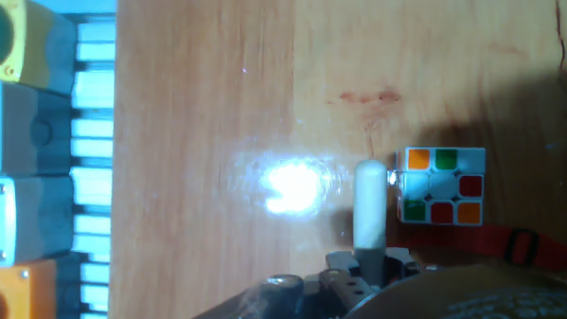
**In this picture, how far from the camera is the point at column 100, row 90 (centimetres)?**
I'd estimate 40.3 cm.

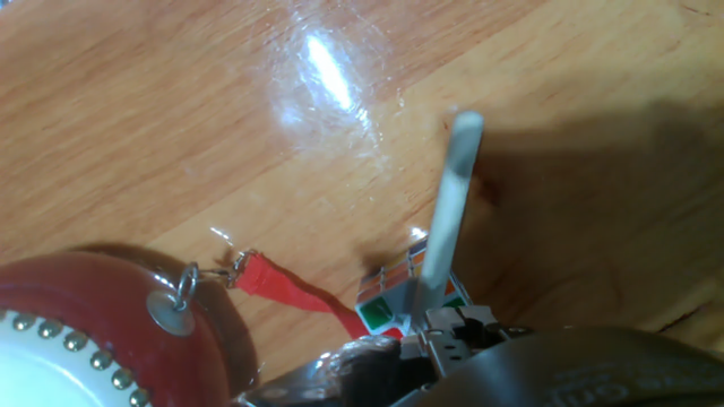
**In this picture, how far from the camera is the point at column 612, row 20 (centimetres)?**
I'd estimate 29.9 cm.

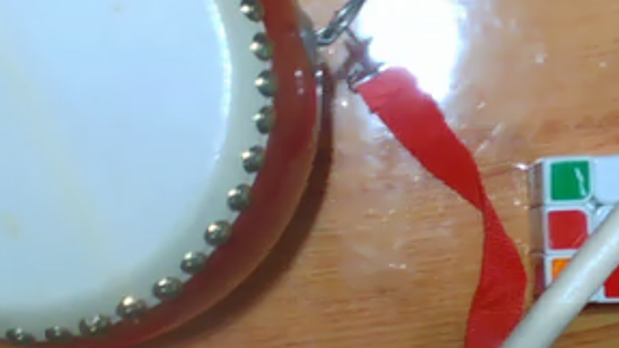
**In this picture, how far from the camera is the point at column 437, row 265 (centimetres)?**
I'd estimate 41.7 cm.

